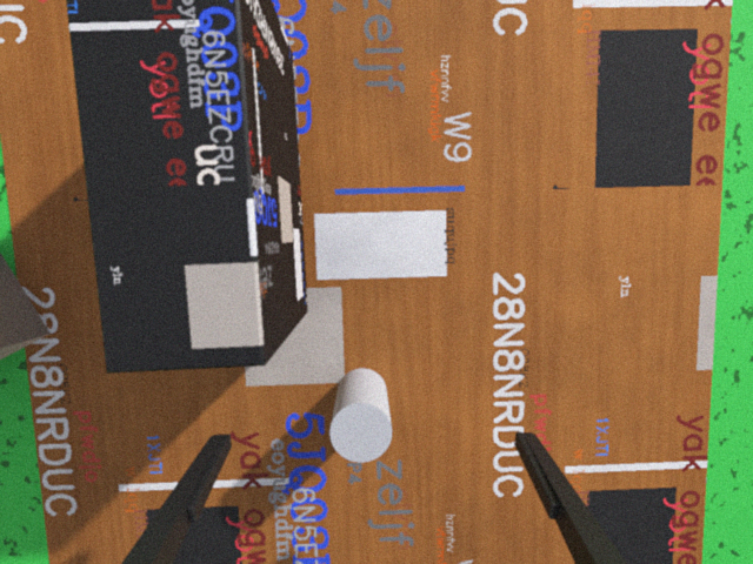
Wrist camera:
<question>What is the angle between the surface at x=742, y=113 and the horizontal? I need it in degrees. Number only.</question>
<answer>0</answer>
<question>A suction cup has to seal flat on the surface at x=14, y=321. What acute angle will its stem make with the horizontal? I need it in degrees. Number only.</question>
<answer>0</answer>
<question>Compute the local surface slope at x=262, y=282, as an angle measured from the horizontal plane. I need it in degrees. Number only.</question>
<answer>88</answer>
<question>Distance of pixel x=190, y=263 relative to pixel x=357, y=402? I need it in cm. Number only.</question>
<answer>8.1</answer>
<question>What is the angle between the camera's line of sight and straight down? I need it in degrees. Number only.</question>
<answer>6</answer>
